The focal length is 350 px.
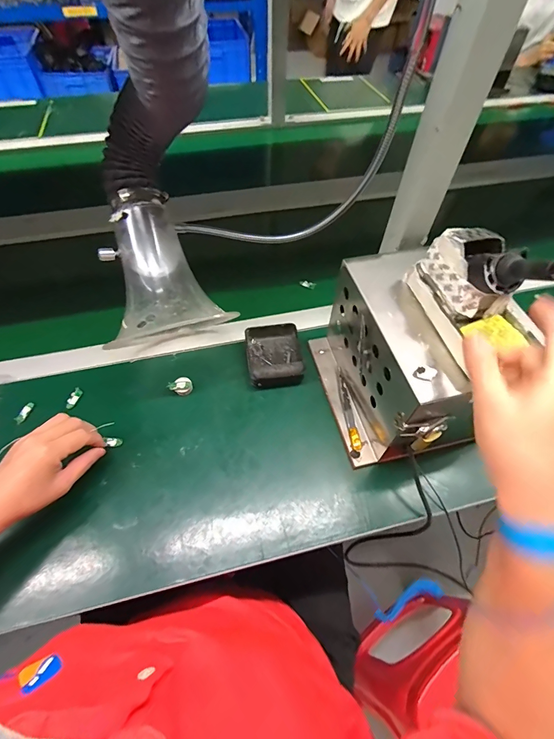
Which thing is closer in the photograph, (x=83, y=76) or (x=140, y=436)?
(x=140, y=436)

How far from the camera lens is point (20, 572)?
14.61 inches

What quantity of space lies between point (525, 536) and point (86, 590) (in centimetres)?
39.4

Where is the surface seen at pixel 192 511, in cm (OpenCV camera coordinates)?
(-9.8, 16.3, 41.3)

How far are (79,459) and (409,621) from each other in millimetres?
783

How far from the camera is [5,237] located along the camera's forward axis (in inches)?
25.08

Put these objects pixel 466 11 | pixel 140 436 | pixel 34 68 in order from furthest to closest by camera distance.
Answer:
pixel 34 68
pixel 140 436
pixel 466 11

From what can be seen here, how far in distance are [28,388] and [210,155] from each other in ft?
2.499

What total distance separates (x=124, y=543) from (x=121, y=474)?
0.077 meters

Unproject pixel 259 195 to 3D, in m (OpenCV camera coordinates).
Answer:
(-0.039, -0.381, 0.758)

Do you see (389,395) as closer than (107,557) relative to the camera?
No

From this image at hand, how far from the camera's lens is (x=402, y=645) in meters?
0.764

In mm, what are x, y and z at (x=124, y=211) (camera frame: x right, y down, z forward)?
(-179, -186, 407)

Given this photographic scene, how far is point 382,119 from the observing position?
1003 millimetres

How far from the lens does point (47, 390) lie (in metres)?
0.484

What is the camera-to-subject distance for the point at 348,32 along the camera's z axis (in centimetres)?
153.3

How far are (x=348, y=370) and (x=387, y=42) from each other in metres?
2.243

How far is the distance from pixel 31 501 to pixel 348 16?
2.140 m

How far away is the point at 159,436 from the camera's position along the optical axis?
1.518ft

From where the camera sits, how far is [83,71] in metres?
1.749

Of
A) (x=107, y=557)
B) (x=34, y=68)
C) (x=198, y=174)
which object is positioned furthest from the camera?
(x=34, y=68)

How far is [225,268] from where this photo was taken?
1.141m

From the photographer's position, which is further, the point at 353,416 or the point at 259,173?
the point at 259,173
